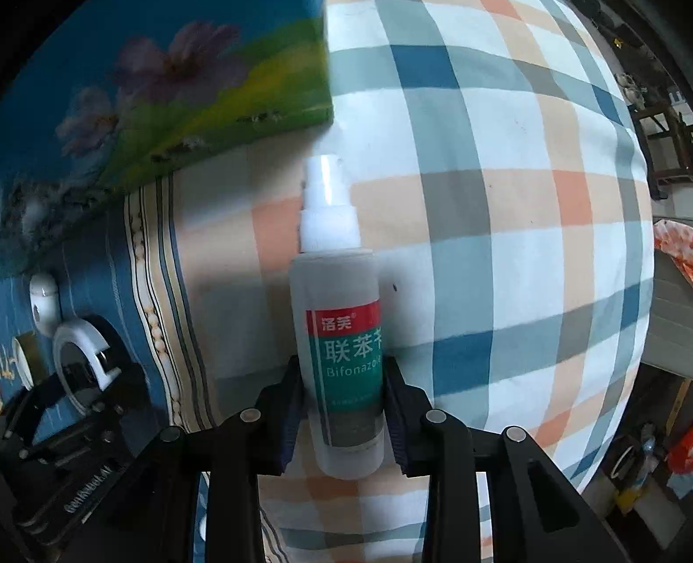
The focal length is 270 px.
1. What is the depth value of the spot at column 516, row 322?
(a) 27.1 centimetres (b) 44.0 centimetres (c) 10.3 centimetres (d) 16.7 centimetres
c
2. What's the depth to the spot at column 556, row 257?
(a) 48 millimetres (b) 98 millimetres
b
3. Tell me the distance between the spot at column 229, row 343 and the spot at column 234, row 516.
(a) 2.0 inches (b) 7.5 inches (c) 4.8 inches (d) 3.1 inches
d
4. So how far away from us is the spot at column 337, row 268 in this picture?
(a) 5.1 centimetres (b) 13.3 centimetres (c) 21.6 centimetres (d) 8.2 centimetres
d
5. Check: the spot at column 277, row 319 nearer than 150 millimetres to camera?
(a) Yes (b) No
a
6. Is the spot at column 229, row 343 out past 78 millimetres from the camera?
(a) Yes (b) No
a
